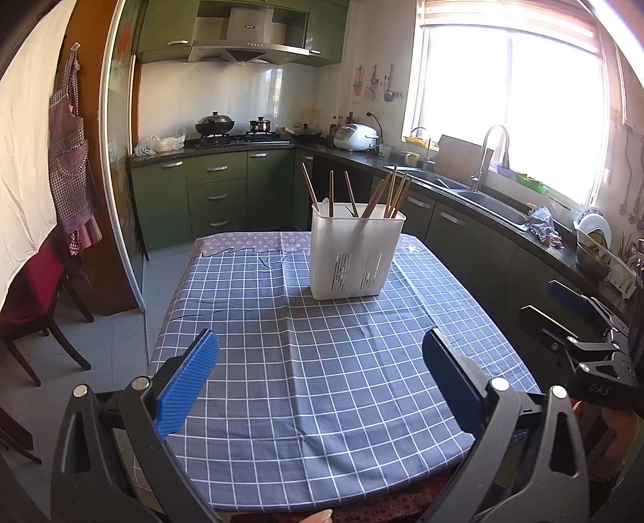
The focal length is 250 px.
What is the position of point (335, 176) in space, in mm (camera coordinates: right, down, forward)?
(99, -551, 1489)

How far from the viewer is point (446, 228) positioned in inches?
36.70

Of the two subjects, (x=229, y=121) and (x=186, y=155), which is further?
(x=229, y=121)

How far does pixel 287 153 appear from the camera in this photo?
5.895 feet

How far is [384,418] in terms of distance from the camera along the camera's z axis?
9.86 inches

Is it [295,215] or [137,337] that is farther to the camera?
[295,215]

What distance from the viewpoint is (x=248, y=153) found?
163.1 centimetres

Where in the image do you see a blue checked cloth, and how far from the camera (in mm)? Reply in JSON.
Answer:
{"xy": [322, 362], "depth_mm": 318}

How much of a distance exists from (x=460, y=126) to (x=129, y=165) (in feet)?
7.177

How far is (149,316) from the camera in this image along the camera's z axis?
1.174 m

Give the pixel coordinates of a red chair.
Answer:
[28,298]

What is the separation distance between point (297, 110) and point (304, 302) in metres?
2.345

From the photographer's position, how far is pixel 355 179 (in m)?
1.344

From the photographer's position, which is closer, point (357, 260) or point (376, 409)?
point (376, 409)

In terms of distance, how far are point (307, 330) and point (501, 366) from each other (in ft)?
1.114

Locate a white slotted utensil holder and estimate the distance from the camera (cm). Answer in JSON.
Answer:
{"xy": [356, 258], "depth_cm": 38.8}

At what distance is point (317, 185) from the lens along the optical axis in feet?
5.505

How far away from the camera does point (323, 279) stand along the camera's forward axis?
1.313ft

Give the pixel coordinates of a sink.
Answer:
(495, 209)

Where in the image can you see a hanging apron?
[73,169]

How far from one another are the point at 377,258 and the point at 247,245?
31.2 cm

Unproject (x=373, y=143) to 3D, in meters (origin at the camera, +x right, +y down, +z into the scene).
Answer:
(0.409, -0.917, 1.694)
